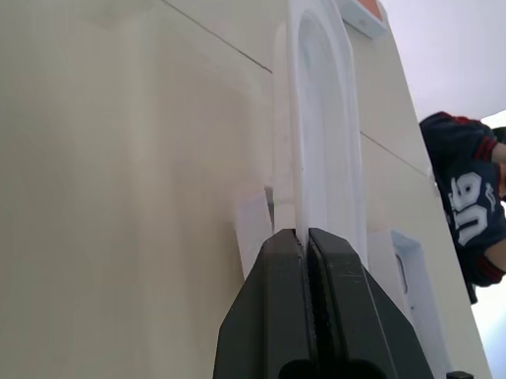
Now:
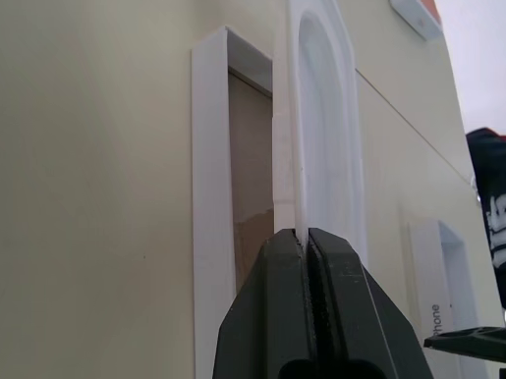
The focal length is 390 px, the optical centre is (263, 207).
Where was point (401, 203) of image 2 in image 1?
hidden
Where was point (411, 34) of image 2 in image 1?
[355, 36]
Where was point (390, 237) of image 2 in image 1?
hidden
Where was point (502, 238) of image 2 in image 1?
[465, 216]
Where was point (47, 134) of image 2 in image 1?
out of view
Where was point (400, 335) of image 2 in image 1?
on the gripper
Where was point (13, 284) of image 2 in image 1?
out of view
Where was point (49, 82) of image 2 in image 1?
out of view
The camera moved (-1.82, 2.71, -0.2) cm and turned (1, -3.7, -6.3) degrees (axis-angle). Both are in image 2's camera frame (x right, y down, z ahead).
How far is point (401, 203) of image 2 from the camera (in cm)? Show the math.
Match in image 1: hidden, so can't triangulate
Estimated depth ≈ 35.9 cm
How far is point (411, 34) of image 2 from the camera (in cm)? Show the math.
Match in image 1: (355, 36)
Lens distortion: small
With the camera's turn undone = (355, 36) rotated by (-1, 3.7, 6.3) degrees = (399, 53)
Disparity in y = 53 - 34 = 19 px
Pixels from centre = 53 - 207 = -154 px
Depth = (focal length × move down - pixels from centre × move ahead) / disparity = (390 × 2.71 - (-154) × (-0.2)) / 19 = (1056.9 - 30.8) / 19 = 1026.1 / 19 = 54.0 cm
